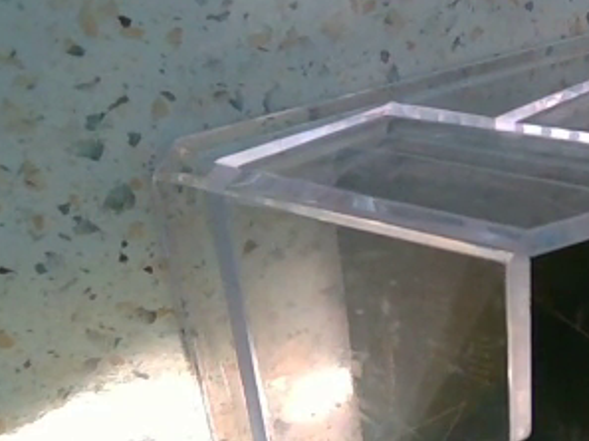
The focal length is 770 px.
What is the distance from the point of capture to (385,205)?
8.4 cm

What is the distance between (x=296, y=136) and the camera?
105 millimetres

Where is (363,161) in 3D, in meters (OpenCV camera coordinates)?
(0.009, -0.007, 0.097)

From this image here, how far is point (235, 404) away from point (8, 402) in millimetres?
30

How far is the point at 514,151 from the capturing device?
92mm

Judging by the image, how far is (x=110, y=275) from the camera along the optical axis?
0.329 ft

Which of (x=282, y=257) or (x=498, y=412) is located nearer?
(x=498, y=412)

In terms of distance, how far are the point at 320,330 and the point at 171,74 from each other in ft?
0.131

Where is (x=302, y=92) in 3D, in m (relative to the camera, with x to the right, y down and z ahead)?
(0.001, -0.017, 0.105)

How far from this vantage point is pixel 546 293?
8.8 centimetres

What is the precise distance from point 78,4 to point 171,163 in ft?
0.069

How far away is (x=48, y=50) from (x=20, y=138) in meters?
0.010

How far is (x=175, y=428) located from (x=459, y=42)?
69mm

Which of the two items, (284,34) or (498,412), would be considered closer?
(498,412)

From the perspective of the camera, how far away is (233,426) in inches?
4.59

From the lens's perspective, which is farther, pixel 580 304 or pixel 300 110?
pixel 300 110

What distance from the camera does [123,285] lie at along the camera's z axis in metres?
0.102

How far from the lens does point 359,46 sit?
107mm

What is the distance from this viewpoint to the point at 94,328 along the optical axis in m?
0.102

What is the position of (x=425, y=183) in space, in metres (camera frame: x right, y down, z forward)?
(0.015, -0.004, 0.088)

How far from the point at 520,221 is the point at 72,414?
0.207 ft
